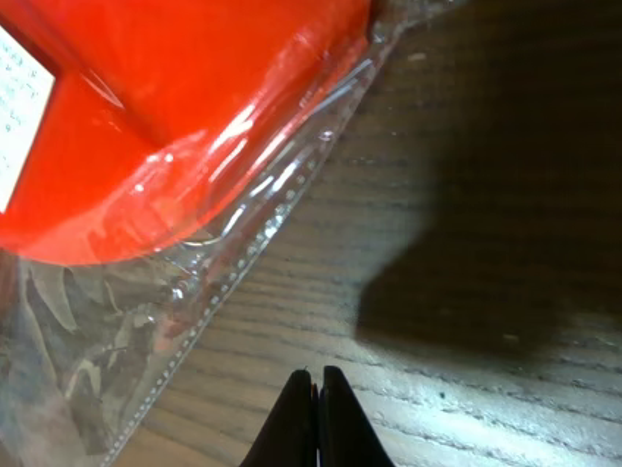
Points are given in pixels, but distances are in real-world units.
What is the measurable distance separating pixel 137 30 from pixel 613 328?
10.9 cm

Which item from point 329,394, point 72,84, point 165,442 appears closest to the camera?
point 329,394

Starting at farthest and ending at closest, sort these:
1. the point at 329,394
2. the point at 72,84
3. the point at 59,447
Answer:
the point at 59,447, the point at 72,84, the point at 329,394

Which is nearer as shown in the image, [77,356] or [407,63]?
[407,63]

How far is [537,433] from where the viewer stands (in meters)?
0.098

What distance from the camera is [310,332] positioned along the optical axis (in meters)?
0.118

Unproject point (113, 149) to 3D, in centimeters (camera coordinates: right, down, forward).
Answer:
(-4.3, -1.8, 10.4)

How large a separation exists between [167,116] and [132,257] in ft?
0.136

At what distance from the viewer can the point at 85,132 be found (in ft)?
0.345

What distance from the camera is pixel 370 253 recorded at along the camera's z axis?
0.349 feet

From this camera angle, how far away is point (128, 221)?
11.1 cm

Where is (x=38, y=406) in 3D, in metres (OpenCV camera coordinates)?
(-0.106, 0.067, 0.183)

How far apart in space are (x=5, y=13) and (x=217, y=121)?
5.7cm

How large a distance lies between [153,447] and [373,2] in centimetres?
14.8

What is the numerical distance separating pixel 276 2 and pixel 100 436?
158 millimetres

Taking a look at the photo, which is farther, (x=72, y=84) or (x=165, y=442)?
(x=165, y=442)

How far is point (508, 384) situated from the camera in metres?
0.098

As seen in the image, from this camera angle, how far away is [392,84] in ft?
0.315

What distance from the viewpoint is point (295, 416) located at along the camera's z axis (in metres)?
0.073

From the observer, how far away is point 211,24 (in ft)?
0.296

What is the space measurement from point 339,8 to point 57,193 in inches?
3.02

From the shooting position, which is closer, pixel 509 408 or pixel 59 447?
pixel 509 408

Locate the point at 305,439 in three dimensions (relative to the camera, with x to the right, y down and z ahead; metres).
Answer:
(-0.001, 0.030, 0.068)
